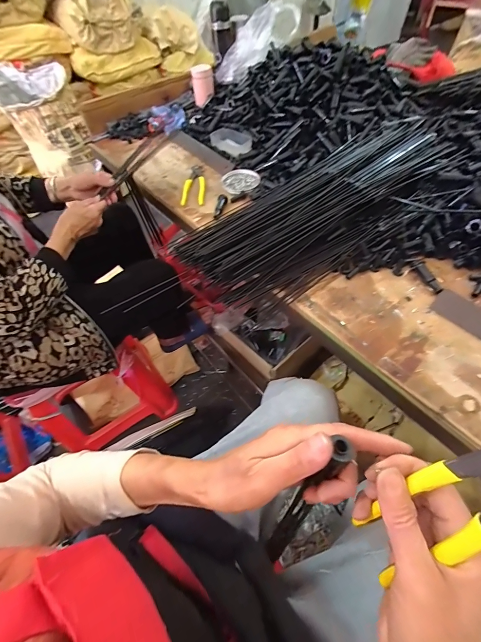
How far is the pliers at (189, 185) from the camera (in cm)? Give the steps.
Edge pixels: (192, 167), (186, 205)
True size across the line of sight ≈ 9.4 cm
Size in the image = sqrt((192 - 186)^2 + (205 - 167)^2) = 38 px
Focal length ≈ 300 px
Distance from the camera = focal length * true size / size in the image = 300 * 9.4 / 38 = 74.2 cm
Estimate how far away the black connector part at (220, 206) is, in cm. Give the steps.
Edge pixels: (223, 194), (216, 219)
True size across the line of sight ≈ 5.8 cm
Size in the image = sqrt((223 - 216)^2 + (219 - 194)^2) = 26 px
Distance from the camera = focal length * true size / size in the image = 300 * 5.8 / 26 = 66.9 cm
